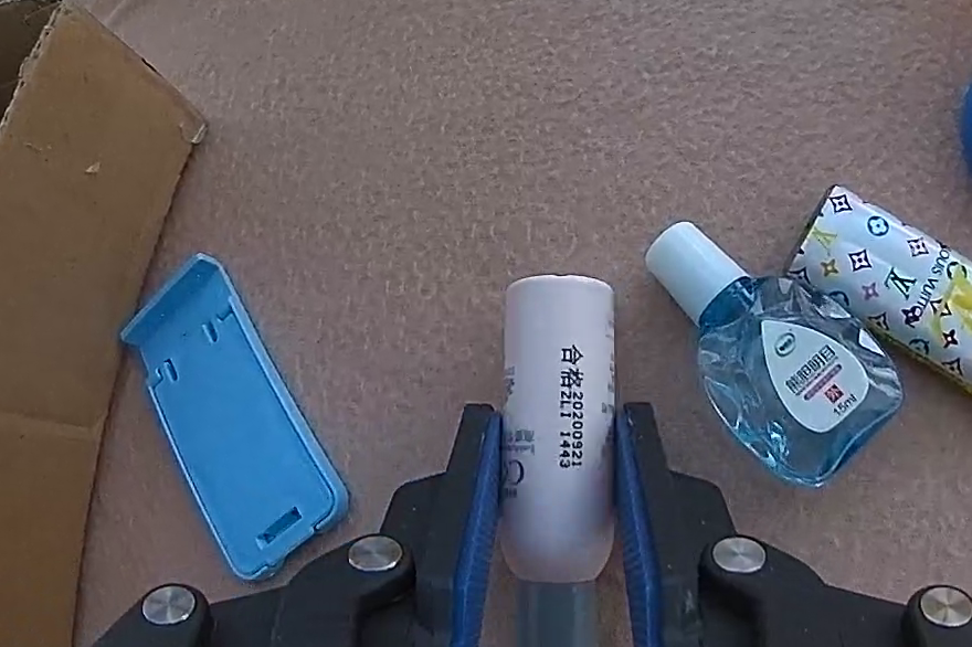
If the camera swivels sideways, in which direction, right or left, is the cardboard box at pixel 1,255 lost before it is ever centred? right
If the phone stand at pixel 233,421 were nudged away from the picture's centre line, which way would it travel, right or left? left
To move the small bottle at pixel 785,377 farther from the frame's centre, would a right or left pan of the camera help? left
From the camera's perspective, is 'to the right of the patterned lighter at pixel 962,327' a wrong description of where the tube at pixel 559,421 is? yes
For someone standing across from the camera and looking straight back at it, is the small bottle at pixel 785,377 to the left or right of the patterned lighter at pixel 962,327? right
